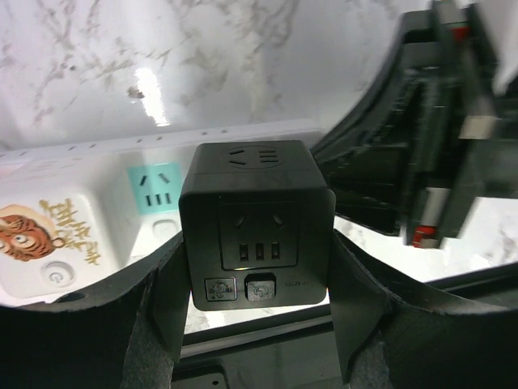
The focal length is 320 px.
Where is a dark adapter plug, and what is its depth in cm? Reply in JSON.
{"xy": [257, 202], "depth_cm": 11.6}
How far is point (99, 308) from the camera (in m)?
0.061
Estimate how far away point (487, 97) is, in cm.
9.9
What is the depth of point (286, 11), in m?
0.200
